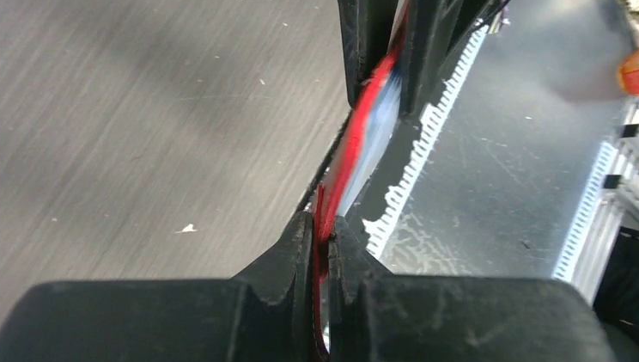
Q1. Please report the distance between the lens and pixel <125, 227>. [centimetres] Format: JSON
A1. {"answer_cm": 39.3}

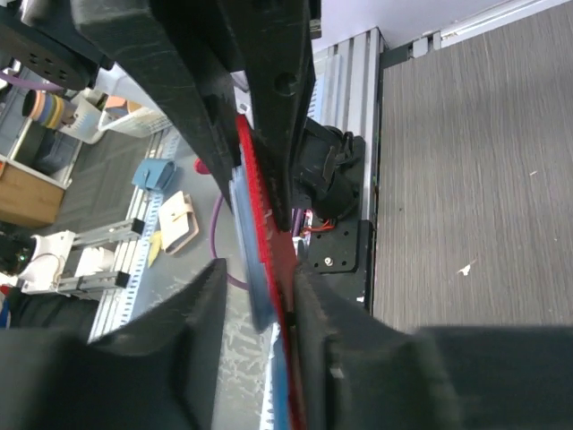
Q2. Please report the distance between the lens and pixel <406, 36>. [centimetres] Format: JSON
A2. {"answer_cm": 63.4}

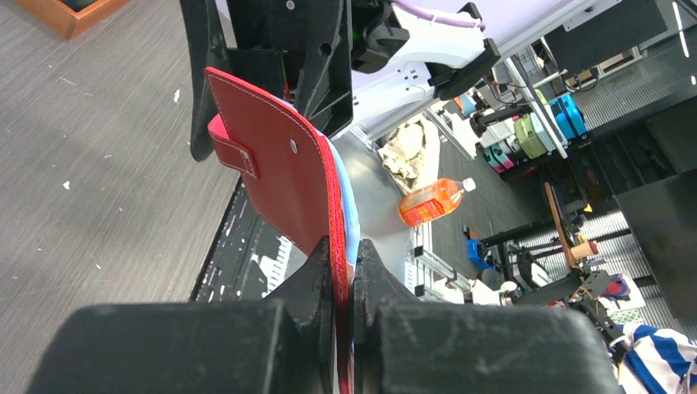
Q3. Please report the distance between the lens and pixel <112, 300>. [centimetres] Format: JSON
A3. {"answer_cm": 41.3}

